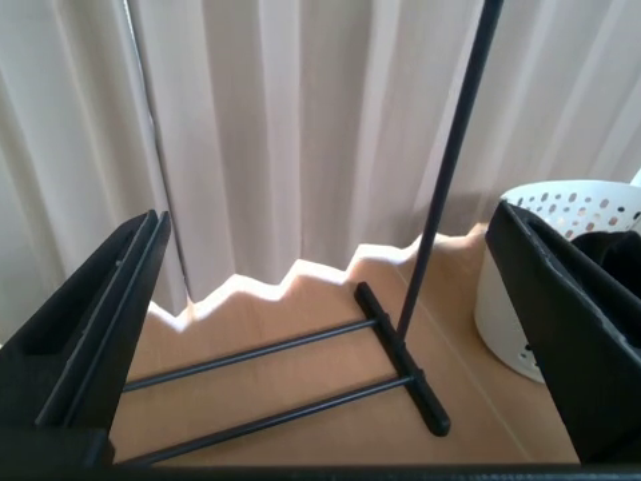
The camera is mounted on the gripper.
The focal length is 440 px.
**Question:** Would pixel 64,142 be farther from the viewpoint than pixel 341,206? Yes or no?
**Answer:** no

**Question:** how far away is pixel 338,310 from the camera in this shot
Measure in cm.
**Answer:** about 111.9 centimetres

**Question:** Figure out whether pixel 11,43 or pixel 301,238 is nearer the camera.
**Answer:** pixel 11,43

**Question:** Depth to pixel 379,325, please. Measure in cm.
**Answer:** about 106.5 centimetres

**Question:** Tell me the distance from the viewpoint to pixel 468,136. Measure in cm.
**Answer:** about 108.3 centimetres

